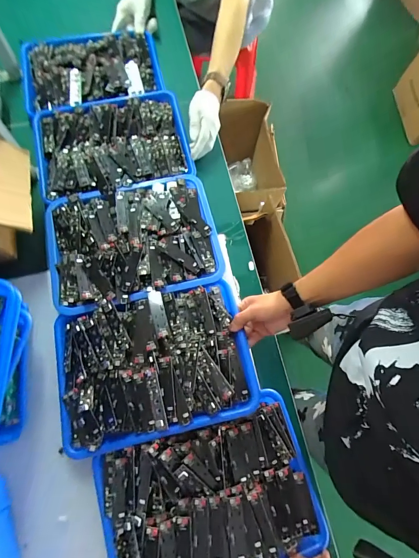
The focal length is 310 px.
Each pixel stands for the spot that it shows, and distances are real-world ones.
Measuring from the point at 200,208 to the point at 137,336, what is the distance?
282 millimetres

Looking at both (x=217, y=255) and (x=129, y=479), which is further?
(x=217, y=255)

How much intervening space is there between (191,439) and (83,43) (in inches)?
36.52

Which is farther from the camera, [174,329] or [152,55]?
[152,55]

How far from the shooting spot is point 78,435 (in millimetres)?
511

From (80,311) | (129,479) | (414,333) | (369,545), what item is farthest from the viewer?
(80,311)

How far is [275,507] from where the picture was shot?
48.2 cm

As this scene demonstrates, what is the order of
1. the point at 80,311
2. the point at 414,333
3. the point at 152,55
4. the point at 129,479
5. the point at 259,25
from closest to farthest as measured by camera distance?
the point at 414,333 < the point at 129,479 < the point at 80,311 < the point at 152,55 < the point at 259,25

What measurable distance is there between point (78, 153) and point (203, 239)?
329 mm

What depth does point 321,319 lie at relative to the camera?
0.490 metres

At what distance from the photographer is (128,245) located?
0.598m

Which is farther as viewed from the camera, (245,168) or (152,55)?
(245,168)

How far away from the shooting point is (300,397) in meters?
0.847

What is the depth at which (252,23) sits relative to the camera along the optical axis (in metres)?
1.199

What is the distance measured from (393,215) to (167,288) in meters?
0.381

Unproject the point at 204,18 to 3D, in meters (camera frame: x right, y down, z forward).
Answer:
(-0.016, -0.867, 1.027)

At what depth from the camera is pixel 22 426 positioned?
0.523 m

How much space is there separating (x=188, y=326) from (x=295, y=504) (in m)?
0.332

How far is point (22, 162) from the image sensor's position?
590mm

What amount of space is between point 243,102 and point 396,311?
3.391ft

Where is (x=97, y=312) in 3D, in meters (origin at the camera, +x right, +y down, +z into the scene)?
(-0.202, 0.061, 0.557)

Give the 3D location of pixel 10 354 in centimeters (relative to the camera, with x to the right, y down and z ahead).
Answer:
(-30.8, 11.7, 47.9)

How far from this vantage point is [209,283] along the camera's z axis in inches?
23.16
